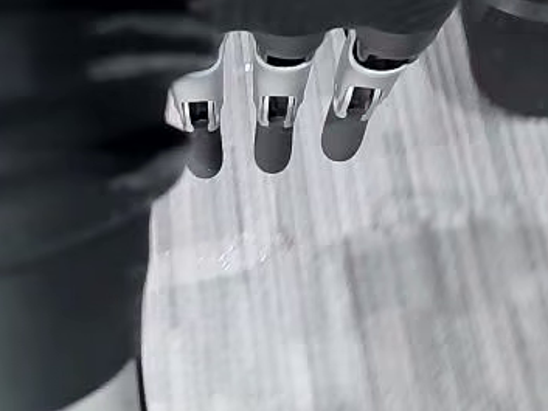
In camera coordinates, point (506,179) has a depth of 52.8 cm.
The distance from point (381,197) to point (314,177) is 8.9 cm.
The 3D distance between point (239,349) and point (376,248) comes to 21.8 cm.
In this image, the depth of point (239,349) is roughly 60.7 cm.
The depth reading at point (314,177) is 60.9 cm.
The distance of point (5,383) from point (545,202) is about 56.0 cm.
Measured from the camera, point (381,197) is 57.4 cm away.
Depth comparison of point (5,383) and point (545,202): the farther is point (545,202).
